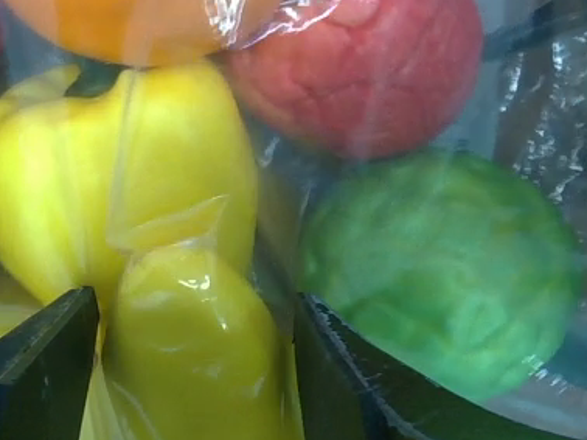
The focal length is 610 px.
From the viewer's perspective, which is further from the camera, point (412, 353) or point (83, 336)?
point (412, 353)

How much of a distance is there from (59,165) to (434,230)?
0.310ft

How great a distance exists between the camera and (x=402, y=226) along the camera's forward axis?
162 mm

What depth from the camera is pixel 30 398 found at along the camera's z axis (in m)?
0.09

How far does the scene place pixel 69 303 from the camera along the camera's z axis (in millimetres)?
126

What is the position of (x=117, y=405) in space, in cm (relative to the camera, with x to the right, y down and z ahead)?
(-3.8, 3.9, 12.6)

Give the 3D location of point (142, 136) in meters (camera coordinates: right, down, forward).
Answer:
(-0.033, -0.018, 0.128)

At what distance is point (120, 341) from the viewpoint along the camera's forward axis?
0.408ft

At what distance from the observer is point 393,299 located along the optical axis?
0.521 ft

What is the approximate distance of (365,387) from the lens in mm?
90

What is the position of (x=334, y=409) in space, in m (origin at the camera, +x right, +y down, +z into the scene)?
(0.006, 0.031, 0.100)

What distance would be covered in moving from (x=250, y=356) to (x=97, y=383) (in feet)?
0.11

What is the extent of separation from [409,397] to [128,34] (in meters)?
0.10

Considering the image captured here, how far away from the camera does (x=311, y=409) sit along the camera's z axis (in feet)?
0.40

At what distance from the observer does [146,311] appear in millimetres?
123

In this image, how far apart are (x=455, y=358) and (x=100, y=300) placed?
0.09 meters

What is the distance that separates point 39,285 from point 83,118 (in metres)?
0.04

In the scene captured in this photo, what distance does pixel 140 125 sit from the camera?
12.8cm
